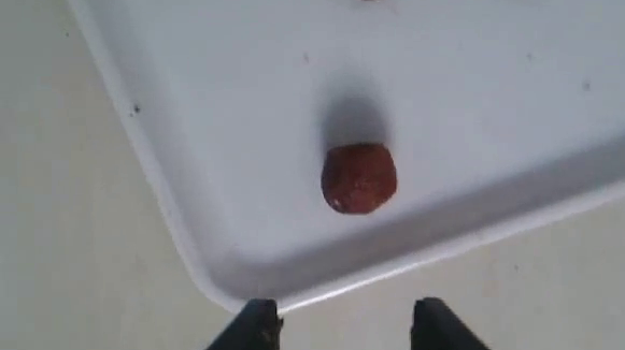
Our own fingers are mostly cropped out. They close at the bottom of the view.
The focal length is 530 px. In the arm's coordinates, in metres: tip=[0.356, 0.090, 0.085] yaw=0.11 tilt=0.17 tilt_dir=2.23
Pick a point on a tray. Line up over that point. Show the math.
Tray: at (524, 110)
Where the gripper would land: (363, 219)
Offset right in the image ≈ 0.061 m
Offset up in the image ≈ 0.047 m
Image right, in the arm's axes = (cos(yaw), sin(yaw)) = (cos(0.11), sin(0.11)) = (0.994, 0.110)
Image up, in the arm's axes = (-sin(yaw), cos(yaw)) = (-0.110, 0.994)
Move = offset right * image right + offset up * image up = 0.061 * (0.994, 0.110) + 0.047 * (-0.110, 0.994) = (0.055, 0.053) m
New position = tip + move = (0.356, 0.090) + (0.055, 0.053) = (0.411, 0.143) m
Distance to move = sqrt(0.055^2 + 0.053^2) = 0.076 m
Already lined up (within 0.02 m)? 0.076 >= 0.02, so no
